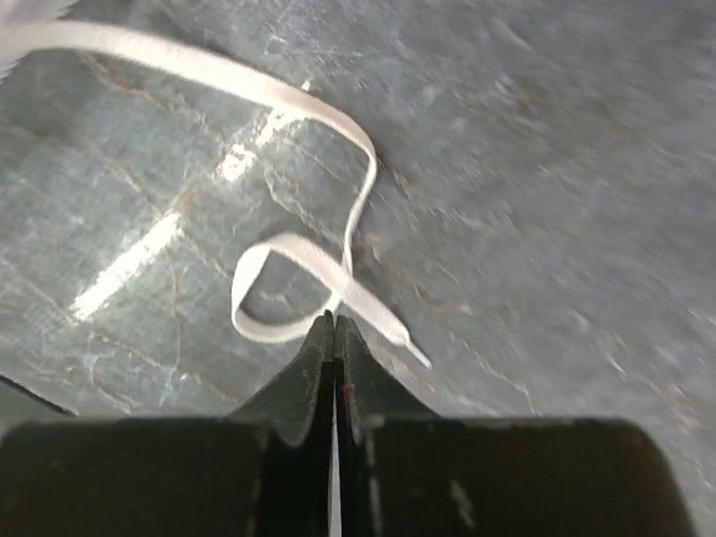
Q: What depth does the camera see the surface at (x=81, y=334) at?
A: 20.6 cm
Q: Is the separation between the surface at (x=65, y=120) and the camera under 32 cm? (Y/N)
A: Y
Q: the surface at (x=214, y=88) or the surface at (x=511, y=281) nearer to camera
A: The surface at (x=214, y=88)
Q: Kindly provide the distance between the surface at (x=65, y=120) and the surface at (x=511, y=281).
A: 15.4 cm
Q: Is the surface at (x=583, y=15) less than 20 cm out from the lens? (Y/N)
A: Y
Q: Estimate the camera's range to the surface at (x=396, y=403).
A: 8.4 cm
